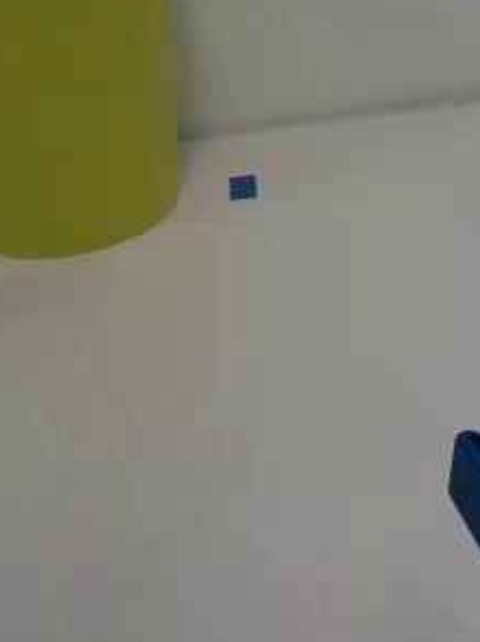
[INFO] more remote of point <238, 169> and point <132, 130>: Point <238, 169>.
[INFO] measured depth of the light green bin at <37, 57>: 0.46 metres.
[INFO] point <189, 271>-point <262, 385> closer to camera: Point <262, 385>.
[INFO] sensor-to-point <22, 16> distance: 0.44 metres.
[INFO] range the light green bin at <37, 57> to point <262, 385>: 0.22 metres.
[INFO] proximity winner point <191, 303> vs point <195, 223>: Point <191, 303>.
[INFO] Euclidean distance point <189, 271> to point <22, 16>: 0.18 metres.
